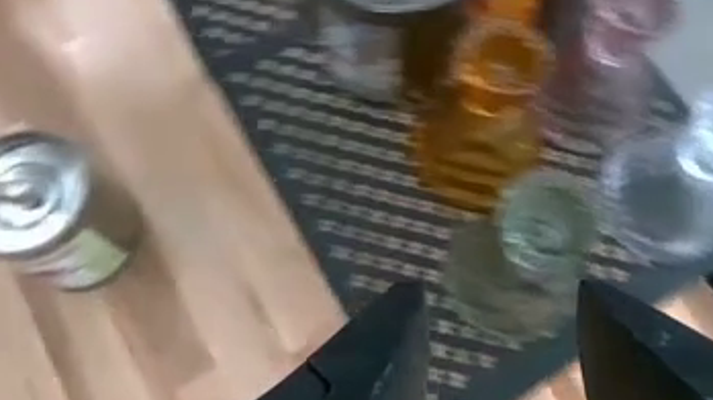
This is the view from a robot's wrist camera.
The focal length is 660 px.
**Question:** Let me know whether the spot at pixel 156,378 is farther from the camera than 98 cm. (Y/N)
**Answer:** N

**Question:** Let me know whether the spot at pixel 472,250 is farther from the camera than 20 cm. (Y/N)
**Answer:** Y

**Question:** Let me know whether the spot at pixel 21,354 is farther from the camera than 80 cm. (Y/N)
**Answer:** N

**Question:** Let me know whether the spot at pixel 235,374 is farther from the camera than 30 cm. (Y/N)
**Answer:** Y

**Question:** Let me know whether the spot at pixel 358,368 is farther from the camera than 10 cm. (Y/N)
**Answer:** N

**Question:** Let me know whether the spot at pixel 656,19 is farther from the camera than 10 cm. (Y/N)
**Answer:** Y

